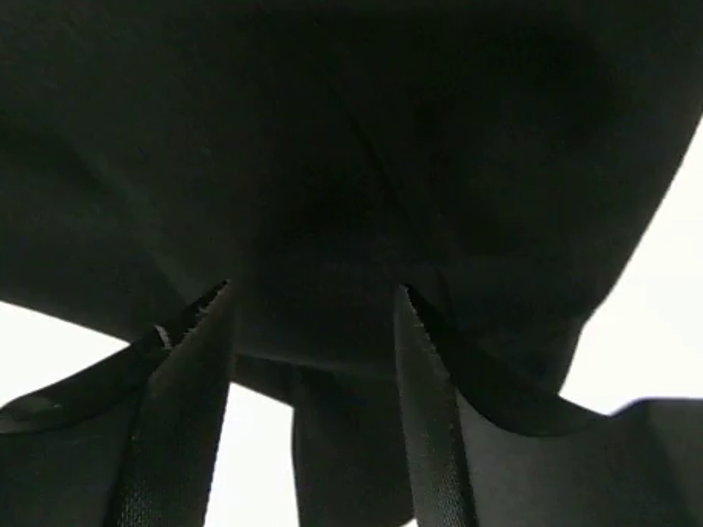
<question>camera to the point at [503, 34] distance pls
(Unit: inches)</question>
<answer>5.4 inches</answer>
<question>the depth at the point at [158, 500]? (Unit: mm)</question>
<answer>86 millimetres</answer>
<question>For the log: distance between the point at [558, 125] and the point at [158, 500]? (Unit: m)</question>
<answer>0.123 metres</answer>
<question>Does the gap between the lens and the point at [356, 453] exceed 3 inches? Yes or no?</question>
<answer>Yes</answer>
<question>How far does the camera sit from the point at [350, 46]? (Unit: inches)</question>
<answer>5.4 inches</answer>
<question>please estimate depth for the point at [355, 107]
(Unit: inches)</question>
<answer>5.8 inches</answer>
